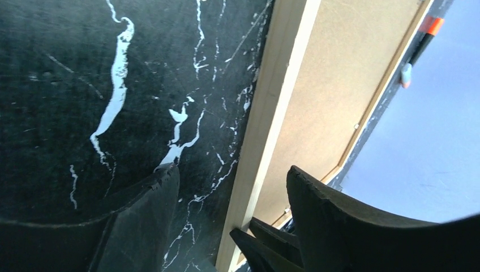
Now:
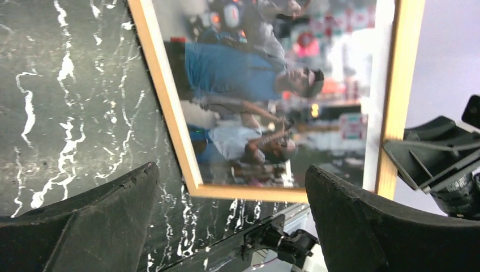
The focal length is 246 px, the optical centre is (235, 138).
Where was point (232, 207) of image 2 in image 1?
hidden
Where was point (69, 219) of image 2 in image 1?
on the gripper
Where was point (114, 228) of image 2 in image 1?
on the gripper
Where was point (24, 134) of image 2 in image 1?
[96, 136]
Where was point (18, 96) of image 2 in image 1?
[101, 32]
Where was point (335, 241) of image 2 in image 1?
on the gripper
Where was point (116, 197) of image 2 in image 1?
on the gripper
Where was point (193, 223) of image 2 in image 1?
hidden
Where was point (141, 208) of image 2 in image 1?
on the gripper
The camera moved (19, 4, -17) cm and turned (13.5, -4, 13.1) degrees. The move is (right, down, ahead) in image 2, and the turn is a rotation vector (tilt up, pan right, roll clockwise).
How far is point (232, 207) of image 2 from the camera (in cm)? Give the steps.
In image 1: hidden, so can't triangulate
Depth by eye ≈ 58.5 cm
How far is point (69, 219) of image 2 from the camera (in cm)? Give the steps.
In image 1: it moves with the camera, so can't triangulate
Depth by eye ≈ 6.9 cm
